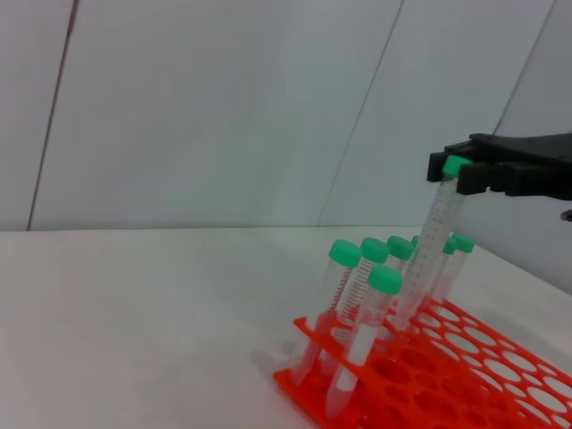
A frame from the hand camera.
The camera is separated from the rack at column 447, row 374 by 38.9 cm.
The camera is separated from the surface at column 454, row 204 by 41.8 cm.
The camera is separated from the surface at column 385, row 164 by 82.5 cm.
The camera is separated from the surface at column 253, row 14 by 55.9 cm.
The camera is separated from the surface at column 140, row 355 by 38.4 cm.
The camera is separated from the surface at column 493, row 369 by 45.3 cm.
